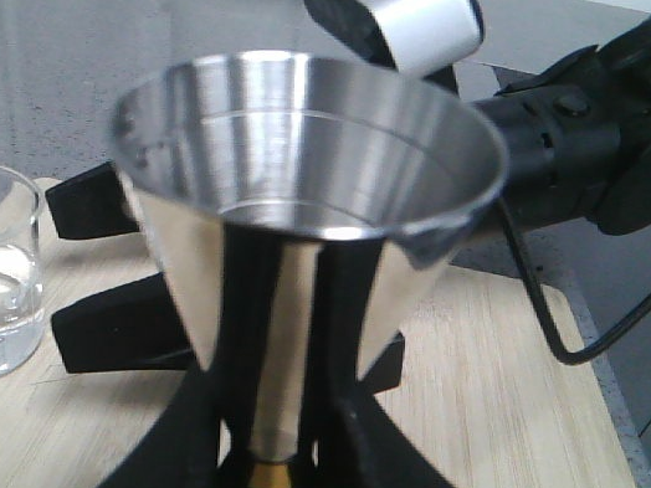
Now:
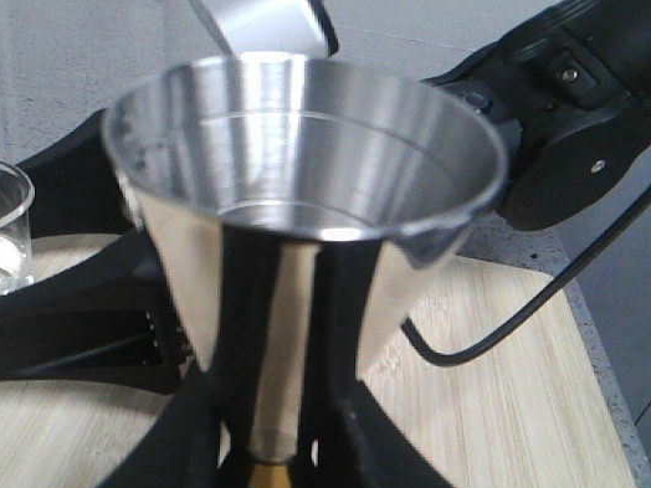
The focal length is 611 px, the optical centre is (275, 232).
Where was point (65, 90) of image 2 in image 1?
[73, 98]
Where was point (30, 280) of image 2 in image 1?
[39, 288]
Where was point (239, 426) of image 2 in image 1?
on the gripper
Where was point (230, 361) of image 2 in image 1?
on the gripper
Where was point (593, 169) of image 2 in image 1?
moved
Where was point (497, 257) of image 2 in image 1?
[502, 269]
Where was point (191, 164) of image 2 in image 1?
moved
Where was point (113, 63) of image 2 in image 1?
[121, 72]
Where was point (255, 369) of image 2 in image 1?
on the gripper
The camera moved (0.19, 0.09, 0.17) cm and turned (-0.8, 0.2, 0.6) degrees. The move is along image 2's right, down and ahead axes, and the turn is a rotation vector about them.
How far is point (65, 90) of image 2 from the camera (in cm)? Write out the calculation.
In image 1: (73, 98)
Lens distortion: small
Without the rotation = (73, 98) rotated by (0.8, -0.2, -0.6) degrees = (69, 91)
Disparity in x = 69 − 65 = 4 px, too small to triangulate
Depth ≈ 44.8 cm
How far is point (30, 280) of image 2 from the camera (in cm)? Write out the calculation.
In image 1: (39, 288)
Lens distortion: small
Without the rotation = (39, 288) rotated by (0.8, -0.2, -0.6) degrees = (37, 282)
Disparity in x = 37 − 30 = 7 px, too small to triangulate
Depth ≈ 21.7 cm
